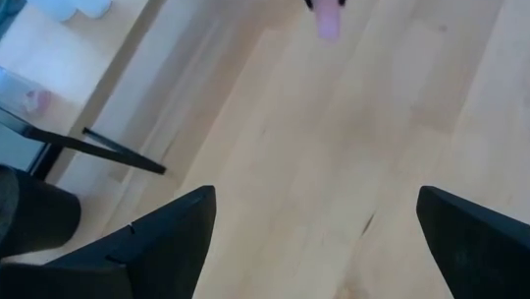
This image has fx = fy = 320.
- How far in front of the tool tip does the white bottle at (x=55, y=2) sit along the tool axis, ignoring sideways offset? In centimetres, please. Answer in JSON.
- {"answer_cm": 27.2}
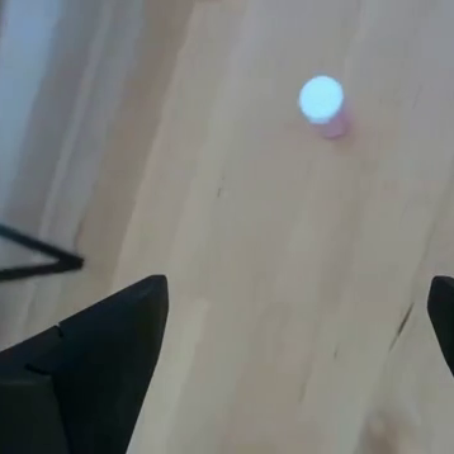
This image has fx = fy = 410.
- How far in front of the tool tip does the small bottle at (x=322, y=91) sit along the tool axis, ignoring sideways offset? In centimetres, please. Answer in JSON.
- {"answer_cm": 16.5}
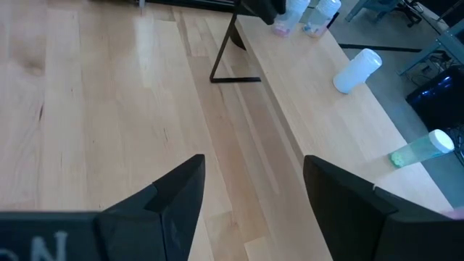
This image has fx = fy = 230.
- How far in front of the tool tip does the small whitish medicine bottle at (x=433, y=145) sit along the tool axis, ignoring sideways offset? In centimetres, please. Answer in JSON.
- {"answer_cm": 14.6}
